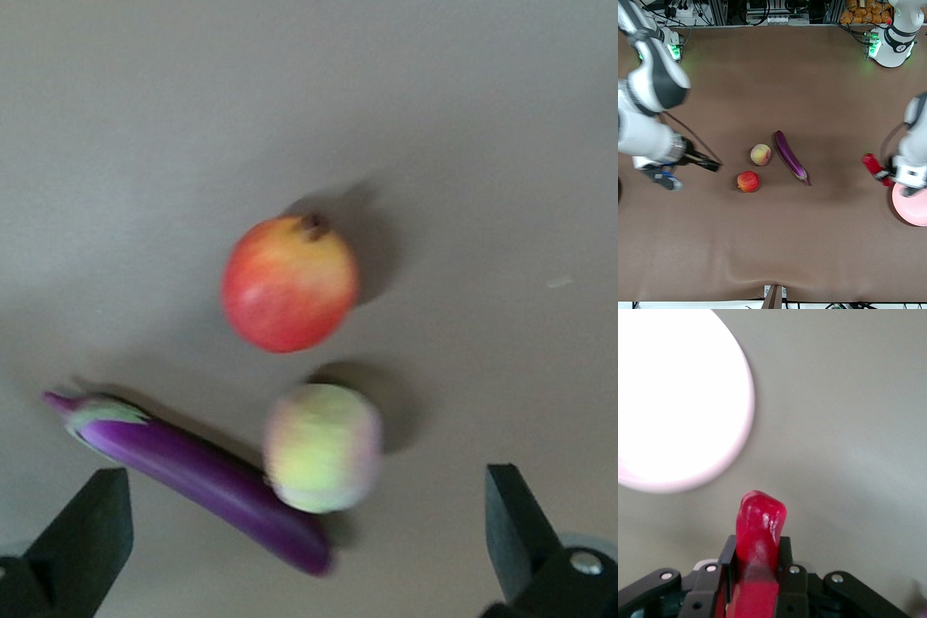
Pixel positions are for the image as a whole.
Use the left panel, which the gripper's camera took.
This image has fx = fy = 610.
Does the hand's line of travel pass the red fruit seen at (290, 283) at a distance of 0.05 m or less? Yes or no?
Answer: Yes.
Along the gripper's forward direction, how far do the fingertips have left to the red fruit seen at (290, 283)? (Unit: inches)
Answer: 6.8 in.
